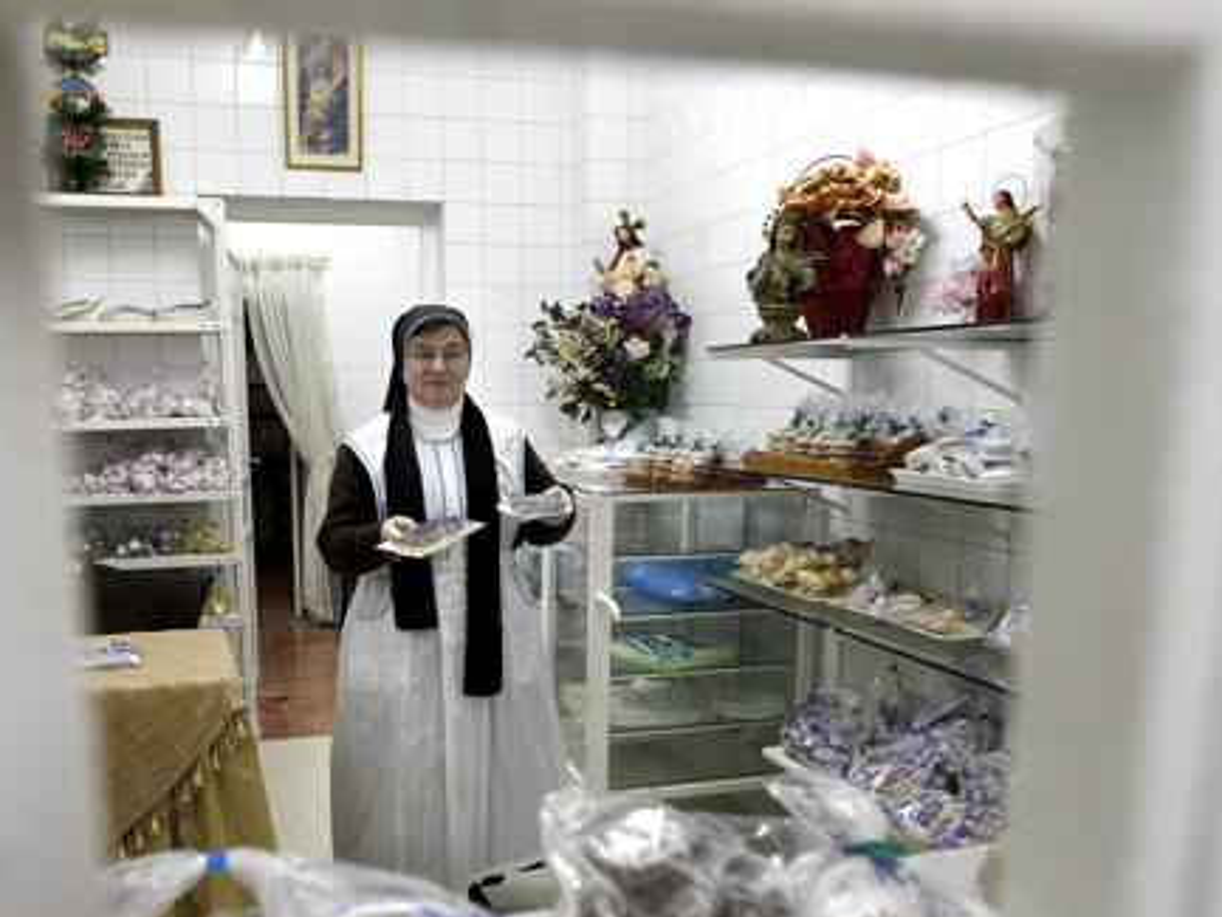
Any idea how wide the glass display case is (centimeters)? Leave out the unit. 74
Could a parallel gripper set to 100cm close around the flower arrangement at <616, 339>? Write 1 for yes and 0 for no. 1
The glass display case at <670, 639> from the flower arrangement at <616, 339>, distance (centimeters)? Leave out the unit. 99
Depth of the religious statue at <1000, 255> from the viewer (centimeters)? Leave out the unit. 203
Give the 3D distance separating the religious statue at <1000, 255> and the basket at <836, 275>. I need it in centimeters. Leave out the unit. 43
